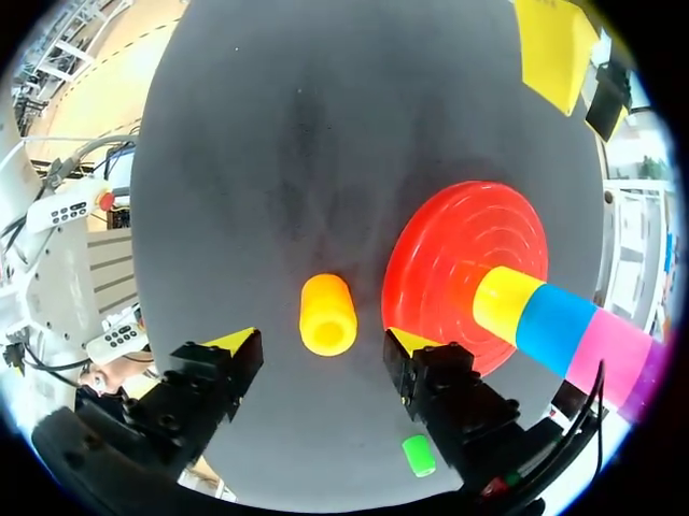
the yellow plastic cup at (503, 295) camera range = 4.3 inches
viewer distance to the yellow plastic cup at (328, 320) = 3.8 inches
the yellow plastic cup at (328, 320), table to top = 2.1 inches
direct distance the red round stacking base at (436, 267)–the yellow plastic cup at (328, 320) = 2.9 inches
